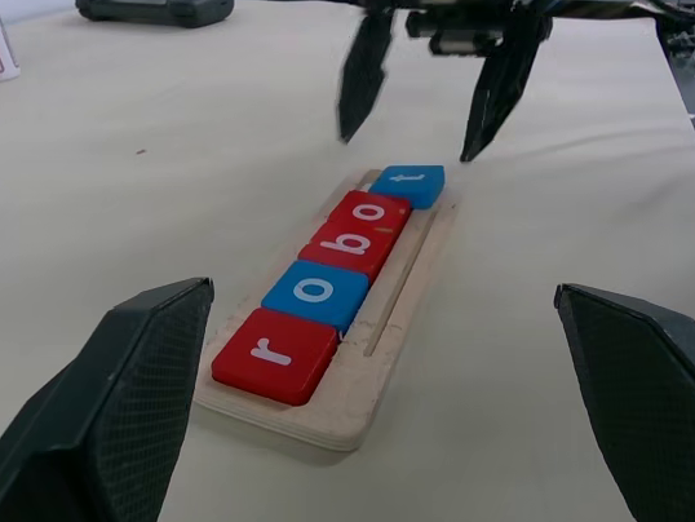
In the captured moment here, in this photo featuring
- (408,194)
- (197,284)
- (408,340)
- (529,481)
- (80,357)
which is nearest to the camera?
(80,357)

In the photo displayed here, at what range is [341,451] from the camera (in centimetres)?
15.4

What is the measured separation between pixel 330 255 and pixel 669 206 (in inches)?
7.61

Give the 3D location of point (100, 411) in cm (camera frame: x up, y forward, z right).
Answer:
(-1.7, 5.9, -2.9)

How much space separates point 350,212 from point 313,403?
4.27 inches

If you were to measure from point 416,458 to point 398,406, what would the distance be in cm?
2.0

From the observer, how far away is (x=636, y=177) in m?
0.30

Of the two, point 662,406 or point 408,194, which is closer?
point 662,406

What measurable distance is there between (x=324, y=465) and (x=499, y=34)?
0.21 meters

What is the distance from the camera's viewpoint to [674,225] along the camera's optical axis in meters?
0.26

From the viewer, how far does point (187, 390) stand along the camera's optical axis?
0.288 feet

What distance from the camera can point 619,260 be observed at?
0.23 metres

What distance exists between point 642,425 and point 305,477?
0.10 metres

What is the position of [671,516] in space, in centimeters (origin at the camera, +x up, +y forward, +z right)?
(-3.4, 6.7, 4.3)

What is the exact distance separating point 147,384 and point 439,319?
0.14 meters

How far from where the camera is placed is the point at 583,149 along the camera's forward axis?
1.086 ft

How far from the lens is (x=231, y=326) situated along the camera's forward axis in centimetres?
18.9

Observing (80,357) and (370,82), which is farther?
(370,82)

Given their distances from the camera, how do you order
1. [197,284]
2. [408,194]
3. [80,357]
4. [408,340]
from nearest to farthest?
[80,357]
[197,284]
[408,340]
[408,194]

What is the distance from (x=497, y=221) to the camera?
25.8 cm

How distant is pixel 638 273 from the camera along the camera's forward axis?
22.6cm

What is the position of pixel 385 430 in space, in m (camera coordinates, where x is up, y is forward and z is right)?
(-0.053, 0.159, 0.012)

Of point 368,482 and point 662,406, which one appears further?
point 368,482
